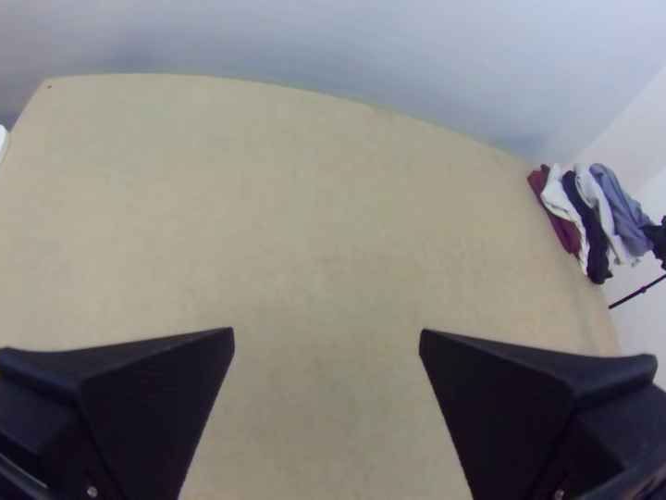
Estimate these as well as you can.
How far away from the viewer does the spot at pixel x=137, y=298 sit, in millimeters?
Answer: about 237 millimeters
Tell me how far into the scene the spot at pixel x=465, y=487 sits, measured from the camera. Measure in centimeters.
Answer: about 25.5 centimeters
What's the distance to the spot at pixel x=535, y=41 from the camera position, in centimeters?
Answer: about 51.5 centimeters
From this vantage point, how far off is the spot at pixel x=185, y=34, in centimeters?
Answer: about 43.0 centimeters
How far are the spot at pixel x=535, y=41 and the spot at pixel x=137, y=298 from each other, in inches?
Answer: about 34.7 inches
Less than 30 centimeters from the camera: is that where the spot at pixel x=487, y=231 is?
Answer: no
